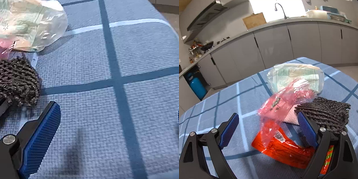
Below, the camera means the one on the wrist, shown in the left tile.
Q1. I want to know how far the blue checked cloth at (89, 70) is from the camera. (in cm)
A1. Its depth is about 20 cm.

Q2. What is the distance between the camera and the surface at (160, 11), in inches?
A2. About 41 in from the camera.

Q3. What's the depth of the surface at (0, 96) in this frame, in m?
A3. It's roughly 0.16 m from the lens.

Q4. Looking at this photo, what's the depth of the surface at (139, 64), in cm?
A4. It's roughly 19 cm from the lens.

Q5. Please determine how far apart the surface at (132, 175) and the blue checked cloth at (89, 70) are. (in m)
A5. Close to 0.12 m.

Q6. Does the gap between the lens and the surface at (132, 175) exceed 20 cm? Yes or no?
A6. No.

